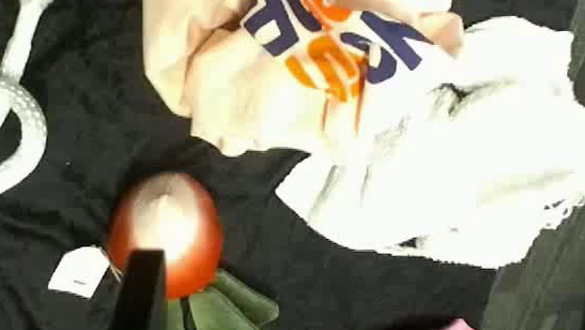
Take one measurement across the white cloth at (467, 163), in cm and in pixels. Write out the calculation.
Physical size: about 19.2 cm
Endpoints: (364, 250), (568, 79)
Size in pixels = sqrt((568 - 364)^2 + (250 - 79)^2) = 266 px
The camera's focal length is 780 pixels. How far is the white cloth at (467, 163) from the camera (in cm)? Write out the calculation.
Distance = focal length * physical size / size in pixels = 780 * 19.2 / 266 = 56.3 cm
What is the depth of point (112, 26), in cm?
47.8
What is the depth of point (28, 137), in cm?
44.9
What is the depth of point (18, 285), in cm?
55.7
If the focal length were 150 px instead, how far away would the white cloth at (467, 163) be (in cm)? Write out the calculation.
Distance = focal length * physical size / size in pixels = 150 * 19.2 / 266 = 10.8 cm
